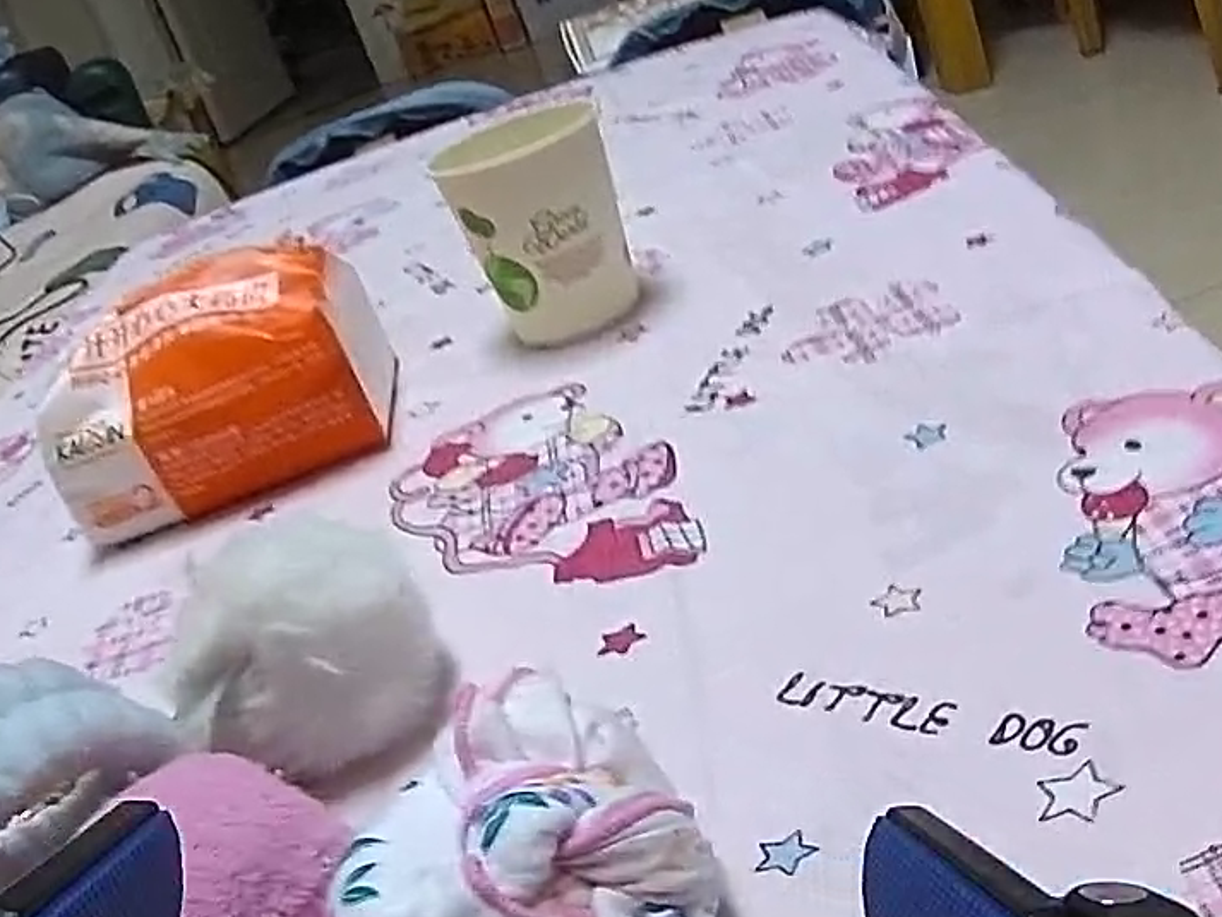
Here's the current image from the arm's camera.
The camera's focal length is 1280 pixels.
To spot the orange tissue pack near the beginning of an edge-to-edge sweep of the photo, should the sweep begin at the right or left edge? Left.
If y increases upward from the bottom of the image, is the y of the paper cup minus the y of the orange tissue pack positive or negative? Positive.
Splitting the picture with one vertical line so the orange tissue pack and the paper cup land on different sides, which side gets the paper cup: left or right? Right.
